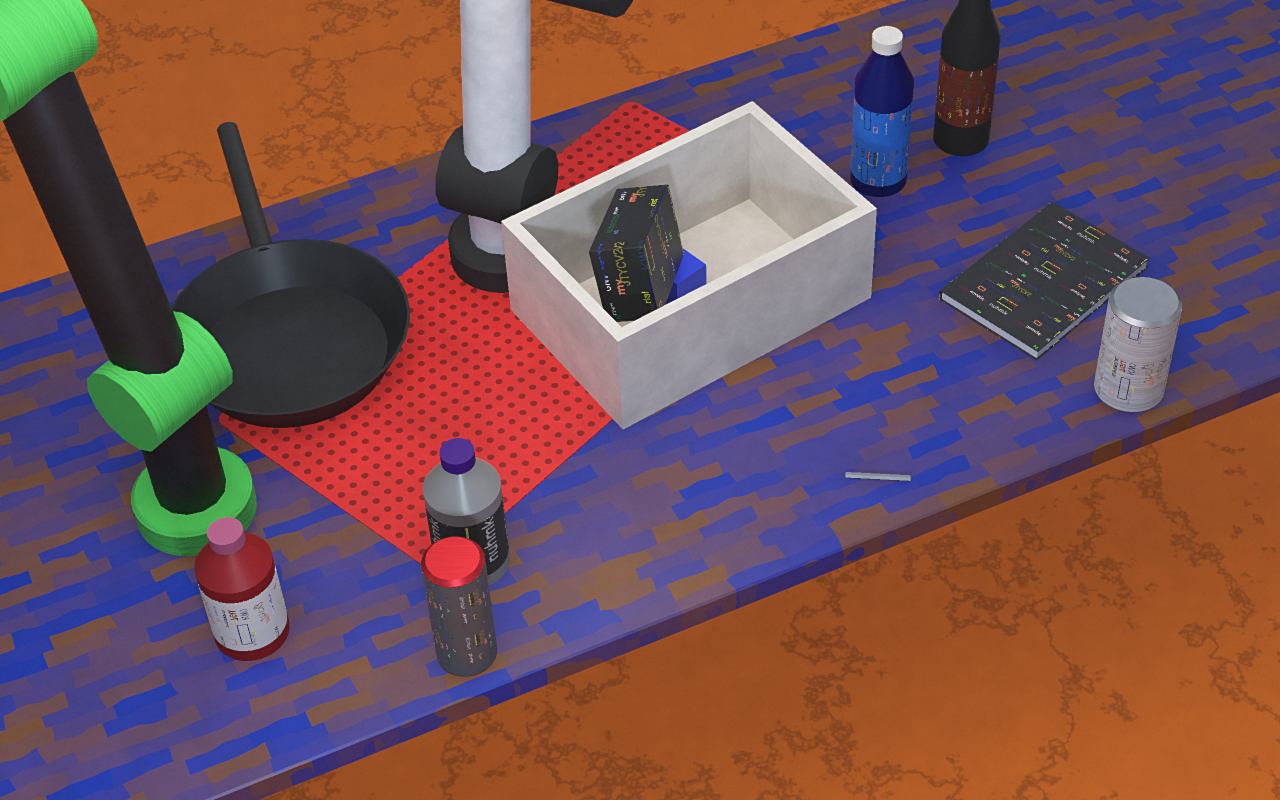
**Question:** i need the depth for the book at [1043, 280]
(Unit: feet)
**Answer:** 7.1

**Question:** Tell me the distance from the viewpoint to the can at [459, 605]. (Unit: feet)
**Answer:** 5.9

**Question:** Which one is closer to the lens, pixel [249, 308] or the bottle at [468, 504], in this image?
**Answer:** bottle at [468, 504]

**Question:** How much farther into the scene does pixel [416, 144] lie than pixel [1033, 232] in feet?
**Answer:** 3.5

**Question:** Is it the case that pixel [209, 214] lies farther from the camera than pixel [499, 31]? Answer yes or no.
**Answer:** yes

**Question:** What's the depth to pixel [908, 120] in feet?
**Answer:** 7.3

